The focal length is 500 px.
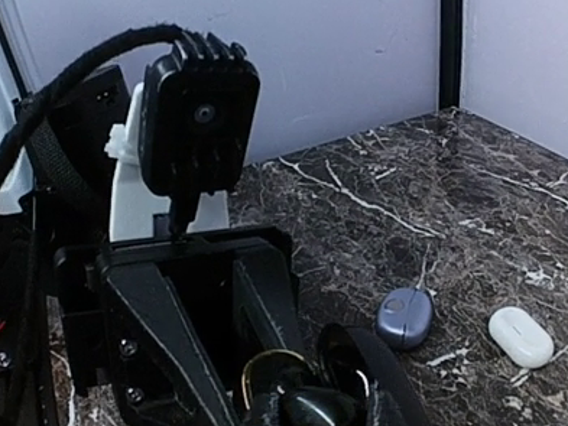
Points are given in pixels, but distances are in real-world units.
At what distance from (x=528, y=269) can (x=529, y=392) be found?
0.16m

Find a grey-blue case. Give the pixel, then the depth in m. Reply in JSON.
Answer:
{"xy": [406, 318], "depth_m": 0.402}

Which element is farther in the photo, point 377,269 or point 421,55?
point 421,55

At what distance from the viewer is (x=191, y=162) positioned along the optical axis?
166mm

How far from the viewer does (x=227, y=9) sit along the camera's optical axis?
0.64 meters

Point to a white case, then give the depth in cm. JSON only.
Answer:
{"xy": [521, 337], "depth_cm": 36.8}

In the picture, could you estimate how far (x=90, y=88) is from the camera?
0.726ft

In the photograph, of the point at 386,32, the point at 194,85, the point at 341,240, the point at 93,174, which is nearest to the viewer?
the point at 194,85

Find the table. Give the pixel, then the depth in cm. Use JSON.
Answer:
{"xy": [564, 249], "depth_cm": 48.2}

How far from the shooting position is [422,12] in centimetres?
78.5

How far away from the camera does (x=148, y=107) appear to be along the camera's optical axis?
0.15 metres

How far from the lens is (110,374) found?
189 mm

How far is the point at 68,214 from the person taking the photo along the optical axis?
264mm

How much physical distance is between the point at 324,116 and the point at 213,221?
0.61 m

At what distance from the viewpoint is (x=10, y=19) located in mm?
256

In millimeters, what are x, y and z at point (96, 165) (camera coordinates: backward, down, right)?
(-228, -22, -91)

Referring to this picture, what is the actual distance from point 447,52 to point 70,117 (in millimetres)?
765

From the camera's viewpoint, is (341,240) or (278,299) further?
(341,240)

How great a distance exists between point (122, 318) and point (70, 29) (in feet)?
1.75

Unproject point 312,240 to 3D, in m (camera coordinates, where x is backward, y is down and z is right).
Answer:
(-0.551, 0.031, 0.032)
